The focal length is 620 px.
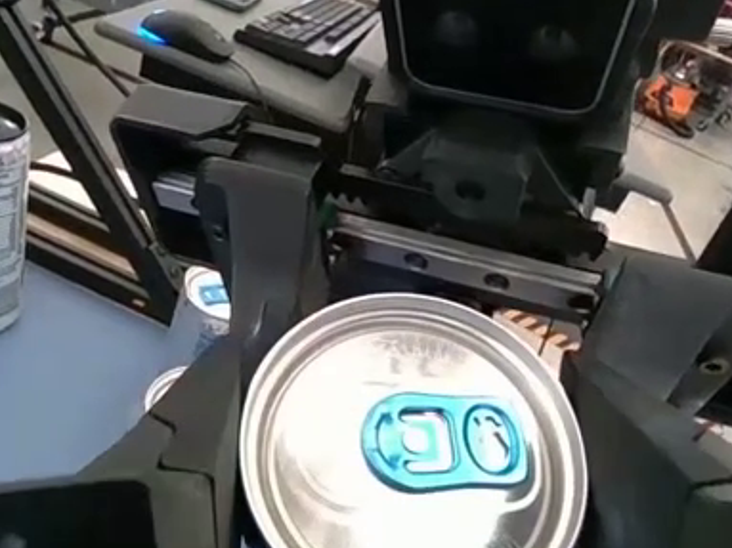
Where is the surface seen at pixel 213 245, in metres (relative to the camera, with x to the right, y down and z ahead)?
(-0.038, -0.007, 0.155)

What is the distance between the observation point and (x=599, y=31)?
0.401 ft

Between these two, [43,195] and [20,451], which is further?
[43,195]

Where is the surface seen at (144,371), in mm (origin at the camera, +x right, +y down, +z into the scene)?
(-165, 72, 457)

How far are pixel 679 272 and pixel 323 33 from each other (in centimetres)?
91.3

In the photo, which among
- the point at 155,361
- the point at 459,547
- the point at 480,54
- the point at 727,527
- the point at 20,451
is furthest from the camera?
the point at 155,361

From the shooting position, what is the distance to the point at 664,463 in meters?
0.07

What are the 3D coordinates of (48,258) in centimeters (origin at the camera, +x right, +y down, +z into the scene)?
(-26.1, -1.3, 50.4)

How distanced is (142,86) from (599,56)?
0.363ft

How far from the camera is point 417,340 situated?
0.10 m

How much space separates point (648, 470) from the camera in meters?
0.07

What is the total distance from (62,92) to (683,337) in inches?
17.13

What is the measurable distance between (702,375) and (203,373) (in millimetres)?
104

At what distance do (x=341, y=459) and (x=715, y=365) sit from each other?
0.09 meters

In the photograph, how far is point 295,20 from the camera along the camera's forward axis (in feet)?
3.18

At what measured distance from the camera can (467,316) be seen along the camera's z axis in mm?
100

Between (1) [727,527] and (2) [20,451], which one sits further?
(2) [20,451]

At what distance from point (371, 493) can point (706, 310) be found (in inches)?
3.27

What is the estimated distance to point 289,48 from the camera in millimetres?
875

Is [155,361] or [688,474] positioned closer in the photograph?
[688,474]

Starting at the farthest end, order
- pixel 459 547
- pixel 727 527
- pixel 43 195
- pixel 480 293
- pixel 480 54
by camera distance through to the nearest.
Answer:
pixel 43 195 > pixel 480 293 > pixel 480 54 > pixel 459 547 > pixel 727 527

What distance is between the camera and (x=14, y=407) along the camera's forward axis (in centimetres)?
39.5

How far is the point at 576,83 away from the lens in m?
0.14
